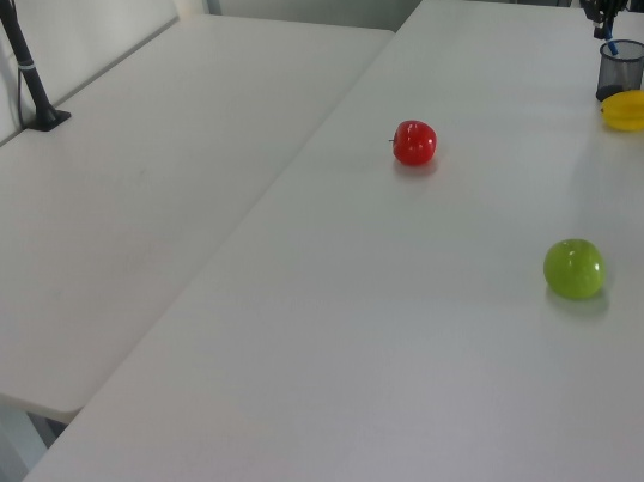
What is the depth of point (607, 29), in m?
1.41
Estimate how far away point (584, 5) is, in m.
1.34
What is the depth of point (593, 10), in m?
1.33
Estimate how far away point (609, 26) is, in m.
1.40
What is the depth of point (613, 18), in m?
1.39
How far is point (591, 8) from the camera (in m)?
1.33
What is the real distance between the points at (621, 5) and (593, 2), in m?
0.10
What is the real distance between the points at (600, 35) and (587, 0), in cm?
9.3
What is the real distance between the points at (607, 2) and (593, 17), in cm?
3.5
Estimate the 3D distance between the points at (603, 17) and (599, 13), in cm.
2.3
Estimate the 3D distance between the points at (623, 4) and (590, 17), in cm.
7.4
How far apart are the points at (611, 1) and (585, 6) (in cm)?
4.9
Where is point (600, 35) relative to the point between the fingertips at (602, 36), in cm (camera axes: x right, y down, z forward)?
-1.0, 0.2, -2.0
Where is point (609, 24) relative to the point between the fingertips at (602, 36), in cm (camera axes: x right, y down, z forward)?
0.9, -2.0, -1.4
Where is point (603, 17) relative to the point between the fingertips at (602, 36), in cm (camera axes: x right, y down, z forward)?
-1.2, -2.5, -4.8
